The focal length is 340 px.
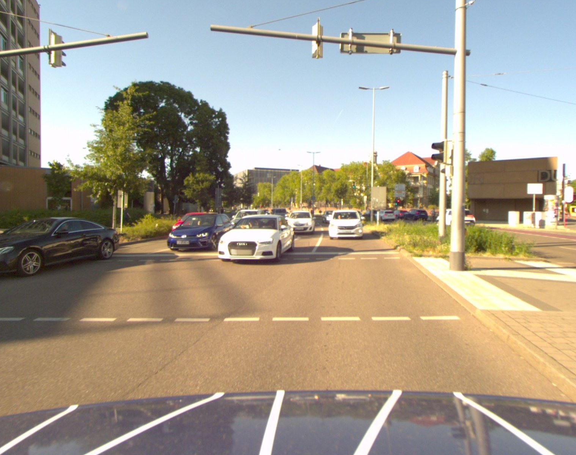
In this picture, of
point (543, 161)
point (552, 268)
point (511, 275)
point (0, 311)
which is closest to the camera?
point (0, 311)

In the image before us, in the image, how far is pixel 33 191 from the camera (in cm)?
3059

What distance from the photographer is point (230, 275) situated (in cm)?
894

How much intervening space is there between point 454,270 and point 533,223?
23101 millimetres

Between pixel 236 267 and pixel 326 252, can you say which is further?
pixel 326 252

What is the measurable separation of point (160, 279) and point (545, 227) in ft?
97.4

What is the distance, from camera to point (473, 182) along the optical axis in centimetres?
4448

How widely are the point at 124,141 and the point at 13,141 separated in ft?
151

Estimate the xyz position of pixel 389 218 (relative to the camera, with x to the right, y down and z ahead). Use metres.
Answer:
(13.08, -1.26, 45.07)

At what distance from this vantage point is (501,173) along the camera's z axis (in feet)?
140

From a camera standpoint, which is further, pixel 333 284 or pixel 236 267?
pixel 236 267

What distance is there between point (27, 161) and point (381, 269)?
213 ft

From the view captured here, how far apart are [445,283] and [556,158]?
141 feet

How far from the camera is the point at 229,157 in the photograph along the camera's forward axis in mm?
48727

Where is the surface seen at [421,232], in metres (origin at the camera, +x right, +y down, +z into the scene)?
(6.68, 0.23, 17.47)

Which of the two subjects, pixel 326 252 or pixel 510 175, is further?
pixel 510 175

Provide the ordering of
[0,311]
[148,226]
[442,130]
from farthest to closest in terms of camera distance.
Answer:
[148,226]
[442,130]
[0,311]

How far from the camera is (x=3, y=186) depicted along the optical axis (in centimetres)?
2952

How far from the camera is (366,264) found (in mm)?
10416

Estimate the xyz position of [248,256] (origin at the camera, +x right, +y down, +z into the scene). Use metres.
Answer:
(-1.09, 0.79, 9.43)

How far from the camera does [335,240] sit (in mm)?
17506

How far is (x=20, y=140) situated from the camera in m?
52.5

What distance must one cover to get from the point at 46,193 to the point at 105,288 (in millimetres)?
30245
